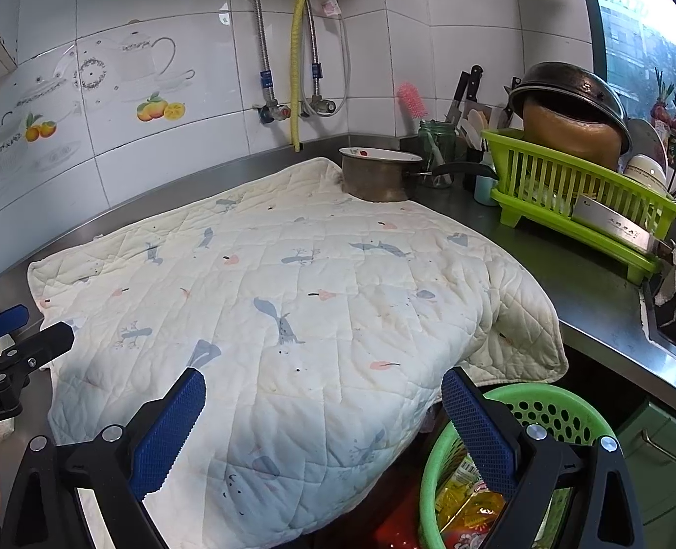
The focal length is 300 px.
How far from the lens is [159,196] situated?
0.49 meters

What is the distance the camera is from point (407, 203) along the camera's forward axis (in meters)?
0.61

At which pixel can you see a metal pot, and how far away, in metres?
(376,176), 0.593 metres

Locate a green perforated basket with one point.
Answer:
[562, 416]

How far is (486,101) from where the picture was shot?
675mm

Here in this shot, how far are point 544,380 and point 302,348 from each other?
1.257ft

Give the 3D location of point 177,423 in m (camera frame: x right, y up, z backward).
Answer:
(-0.050, -0.047, -0.077)

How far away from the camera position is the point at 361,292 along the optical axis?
36.9 centimetres

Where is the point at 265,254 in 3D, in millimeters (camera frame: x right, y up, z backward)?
(-113, 32, -463)

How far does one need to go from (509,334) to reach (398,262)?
0.652 feet

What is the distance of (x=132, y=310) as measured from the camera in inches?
14.10

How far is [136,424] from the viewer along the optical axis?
63mm

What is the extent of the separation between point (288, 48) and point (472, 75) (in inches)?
19.70

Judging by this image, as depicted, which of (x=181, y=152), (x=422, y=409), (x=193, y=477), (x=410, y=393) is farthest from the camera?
(x=181, y=152)

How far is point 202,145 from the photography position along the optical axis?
0.54 m

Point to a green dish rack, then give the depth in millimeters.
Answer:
[542,204], 466 millimeters

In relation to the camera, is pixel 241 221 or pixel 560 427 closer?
pixel 560 427

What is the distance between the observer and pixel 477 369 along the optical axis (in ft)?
1.47

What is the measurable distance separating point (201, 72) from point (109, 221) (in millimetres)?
345

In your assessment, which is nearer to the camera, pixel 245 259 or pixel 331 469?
pixel 331 469
